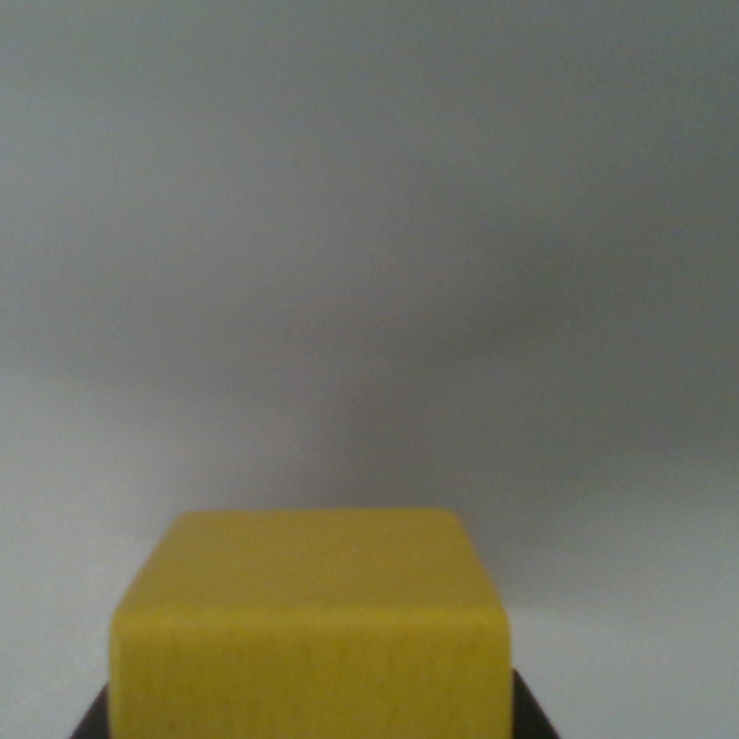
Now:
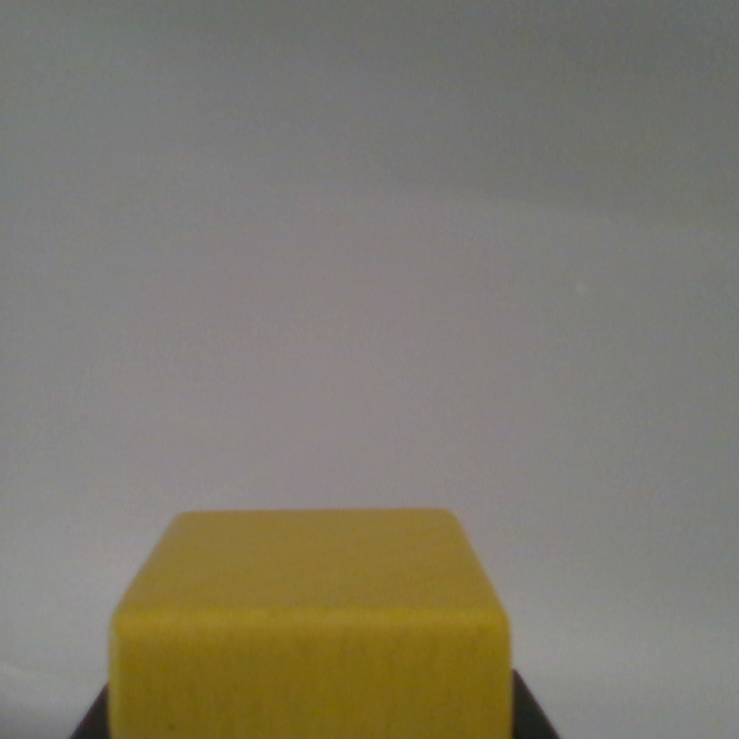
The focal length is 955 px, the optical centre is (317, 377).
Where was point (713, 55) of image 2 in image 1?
out of view
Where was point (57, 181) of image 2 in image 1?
out of view
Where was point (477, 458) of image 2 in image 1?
[615, 566]
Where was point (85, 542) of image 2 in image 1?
out of view
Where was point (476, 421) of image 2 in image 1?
[614, 490]
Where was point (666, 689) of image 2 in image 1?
out of view
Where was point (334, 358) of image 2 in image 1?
[326, 361]
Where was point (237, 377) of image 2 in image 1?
[129, 399]
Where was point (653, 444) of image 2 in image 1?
out of view
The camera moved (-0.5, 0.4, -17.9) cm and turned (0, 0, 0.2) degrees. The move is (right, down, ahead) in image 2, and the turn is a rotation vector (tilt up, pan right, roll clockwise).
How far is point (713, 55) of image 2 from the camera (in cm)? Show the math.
Same point in image 1: out of view, so can't triangulate
Depth: about 33.1 cm
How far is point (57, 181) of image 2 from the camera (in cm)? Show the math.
Same point in image 1: out of view, so can't triangulate
Depth: about 34.4 cm
